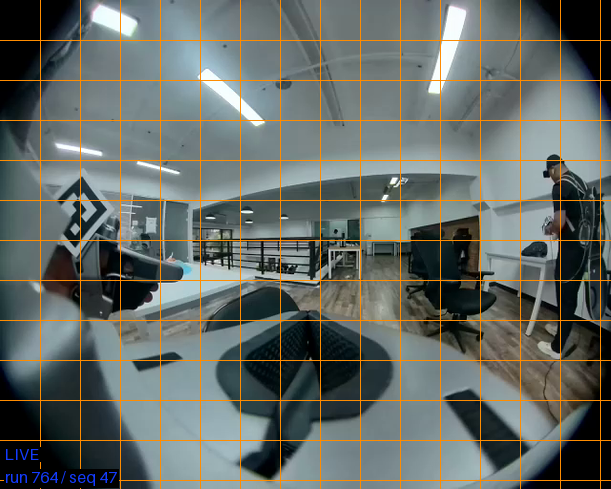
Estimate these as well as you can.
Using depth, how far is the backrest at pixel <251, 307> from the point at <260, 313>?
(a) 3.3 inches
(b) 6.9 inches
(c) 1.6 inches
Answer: (c)
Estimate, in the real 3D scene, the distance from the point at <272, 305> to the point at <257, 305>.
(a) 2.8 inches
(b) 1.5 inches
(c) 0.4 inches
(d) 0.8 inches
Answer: (a)
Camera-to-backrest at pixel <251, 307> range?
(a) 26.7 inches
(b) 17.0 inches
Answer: (b)
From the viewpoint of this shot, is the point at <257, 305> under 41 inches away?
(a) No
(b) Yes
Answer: (b)
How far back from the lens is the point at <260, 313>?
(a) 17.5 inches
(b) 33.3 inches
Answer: (a)
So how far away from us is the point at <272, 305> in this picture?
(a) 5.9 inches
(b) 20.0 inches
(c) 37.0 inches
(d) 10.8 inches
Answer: (b)
